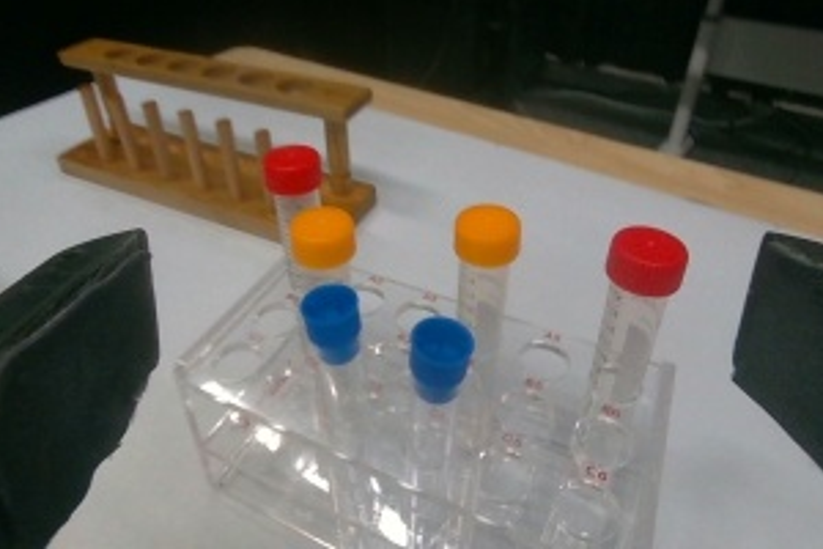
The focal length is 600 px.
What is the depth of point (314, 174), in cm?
20.9
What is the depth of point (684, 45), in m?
1.983
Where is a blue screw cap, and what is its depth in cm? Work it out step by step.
Location: (437, 355)
Edges: (441, 317), (441, 402)
Apparent size = 402 - 317 = 85 px
Physical size: about 2.2 cm
Depth = focal length * physical size / apparent size = 600 * 2.2 / 85 = 15.5 cm
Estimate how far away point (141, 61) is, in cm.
41.9
